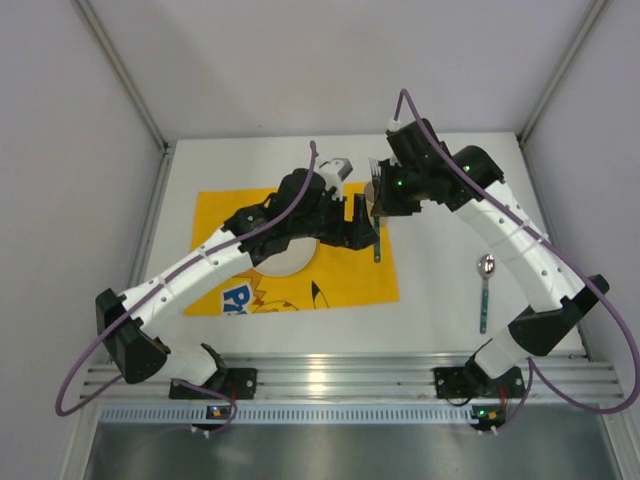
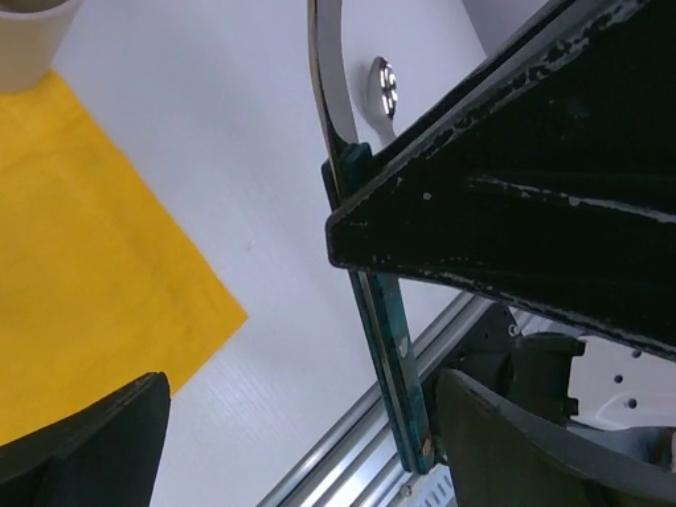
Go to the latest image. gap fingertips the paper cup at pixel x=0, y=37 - 237 millimetres.
